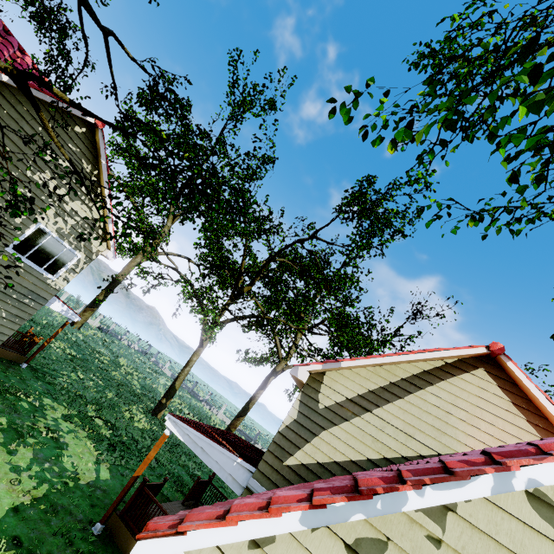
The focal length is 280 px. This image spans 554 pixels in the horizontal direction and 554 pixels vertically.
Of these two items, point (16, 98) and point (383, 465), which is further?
point (16, 98)

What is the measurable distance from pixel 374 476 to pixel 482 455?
103 centimetres

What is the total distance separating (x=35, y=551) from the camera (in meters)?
5.84

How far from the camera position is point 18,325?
35.5 ft

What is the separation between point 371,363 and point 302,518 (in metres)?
5.94

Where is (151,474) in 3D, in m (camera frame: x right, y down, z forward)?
(-5.51, 8.66, 12.12)

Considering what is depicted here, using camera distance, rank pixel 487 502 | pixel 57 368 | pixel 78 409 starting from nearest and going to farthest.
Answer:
pixel 487 502
pixel 78 409
pixel 57 368

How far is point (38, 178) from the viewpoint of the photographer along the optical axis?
9.70m

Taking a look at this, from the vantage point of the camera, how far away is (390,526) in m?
2.54

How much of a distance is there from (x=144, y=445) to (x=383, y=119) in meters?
17.4

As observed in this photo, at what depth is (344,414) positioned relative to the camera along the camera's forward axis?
7.55m

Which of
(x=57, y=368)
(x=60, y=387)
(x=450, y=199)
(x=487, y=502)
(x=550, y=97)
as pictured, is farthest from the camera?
(x=57, y=368)

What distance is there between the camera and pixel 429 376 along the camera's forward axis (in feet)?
25.0

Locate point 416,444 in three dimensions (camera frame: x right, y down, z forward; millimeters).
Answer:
(3456, 4141, 6848)

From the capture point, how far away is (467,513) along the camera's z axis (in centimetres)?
249

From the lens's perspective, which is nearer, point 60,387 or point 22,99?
point 22,99

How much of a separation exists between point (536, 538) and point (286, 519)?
2.09 m

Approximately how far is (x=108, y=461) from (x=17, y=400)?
4163 mm

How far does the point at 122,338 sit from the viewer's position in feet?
146

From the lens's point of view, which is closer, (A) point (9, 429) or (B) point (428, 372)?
(B) point (428, 372)

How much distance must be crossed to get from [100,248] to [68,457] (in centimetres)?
794

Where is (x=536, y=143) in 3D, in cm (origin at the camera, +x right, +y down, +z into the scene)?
(387, -200, 414)

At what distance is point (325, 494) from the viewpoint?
261 cm
